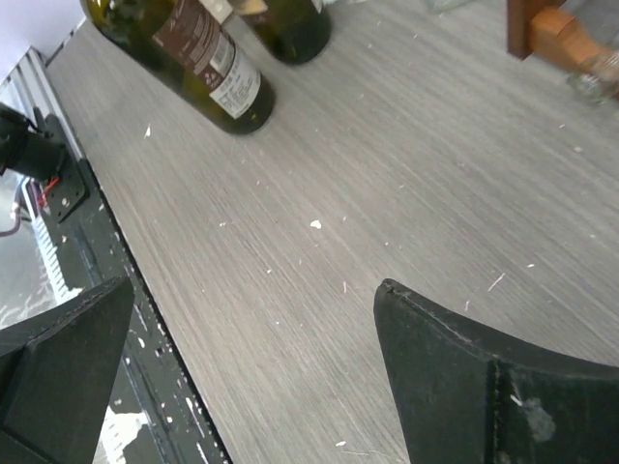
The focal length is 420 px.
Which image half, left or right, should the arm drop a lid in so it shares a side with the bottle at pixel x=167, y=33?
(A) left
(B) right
(A)
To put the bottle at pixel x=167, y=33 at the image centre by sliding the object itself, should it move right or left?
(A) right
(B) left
(A)
